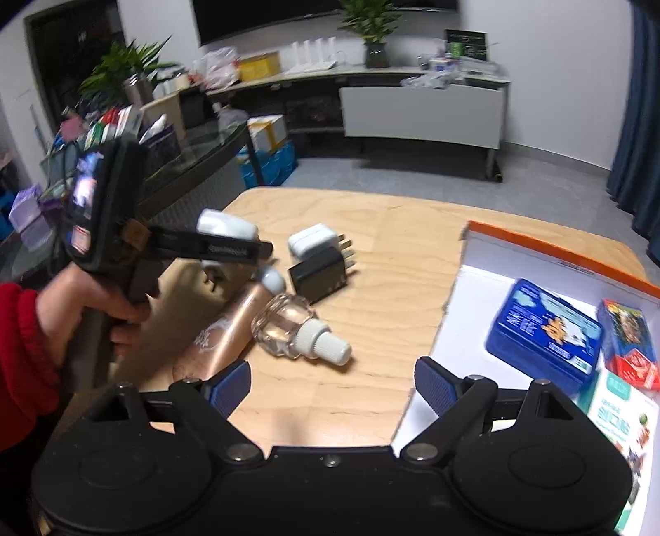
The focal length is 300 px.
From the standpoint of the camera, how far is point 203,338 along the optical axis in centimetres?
22.5

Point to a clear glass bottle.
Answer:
[288,325]

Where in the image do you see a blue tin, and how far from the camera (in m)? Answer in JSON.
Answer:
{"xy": [545, 330], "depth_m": 0.174}

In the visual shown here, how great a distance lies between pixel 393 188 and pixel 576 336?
1.068 meters

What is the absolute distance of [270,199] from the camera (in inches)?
16.10

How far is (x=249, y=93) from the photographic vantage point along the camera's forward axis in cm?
119.5

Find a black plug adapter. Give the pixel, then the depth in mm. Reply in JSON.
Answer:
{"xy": [320, 272], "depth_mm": 250}

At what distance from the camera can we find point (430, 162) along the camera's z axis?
1.263 m

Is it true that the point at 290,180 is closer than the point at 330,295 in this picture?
No

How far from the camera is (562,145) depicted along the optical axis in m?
1.133

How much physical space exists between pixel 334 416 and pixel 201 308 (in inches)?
6.64

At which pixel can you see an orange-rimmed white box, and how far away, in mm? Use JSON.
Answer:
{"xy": [474, 289], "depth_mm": 250}

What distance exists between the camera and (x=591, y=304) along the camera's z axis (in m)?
0.207

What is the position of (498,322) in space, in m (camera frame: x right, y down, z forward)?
(0.114, 0.023, 0.187)

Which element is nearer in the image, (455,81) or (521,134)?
(455,81)

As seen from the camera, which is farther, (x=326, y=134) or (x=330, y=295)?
(x=326, y=134)

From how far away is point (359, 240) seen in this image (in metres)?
0.320

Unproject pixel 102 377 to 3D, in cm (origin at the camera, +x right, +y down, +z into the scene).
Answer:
(-17.0, 6.5, 17.4)

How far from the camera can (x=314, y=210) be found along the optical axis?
1.223 ft

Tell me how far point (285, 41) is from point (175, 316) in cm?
162.0

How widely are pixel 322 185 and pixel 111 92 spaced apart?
88.5cm
